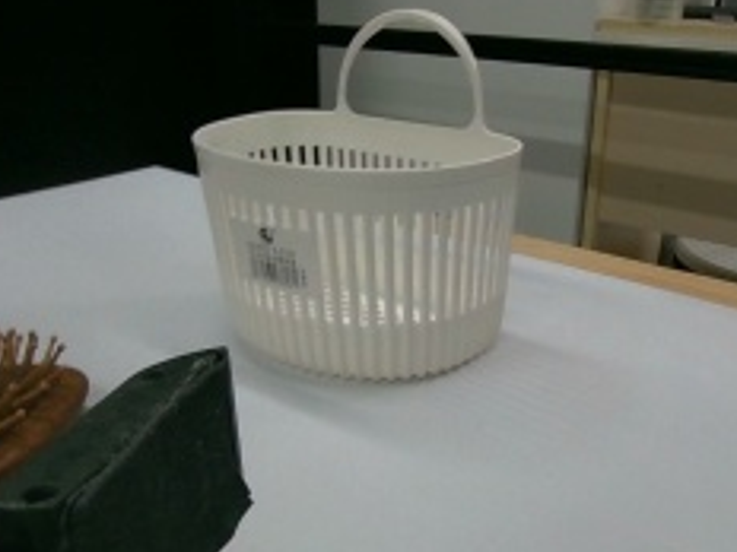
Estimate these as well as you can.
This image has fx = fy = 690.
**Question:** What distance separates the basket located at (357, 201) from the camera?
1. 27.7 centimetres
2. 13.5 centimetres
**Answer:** 1

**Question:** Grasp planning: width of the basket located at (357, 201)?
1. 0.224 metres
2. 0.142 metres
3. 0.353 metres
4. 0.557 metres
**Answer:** 2

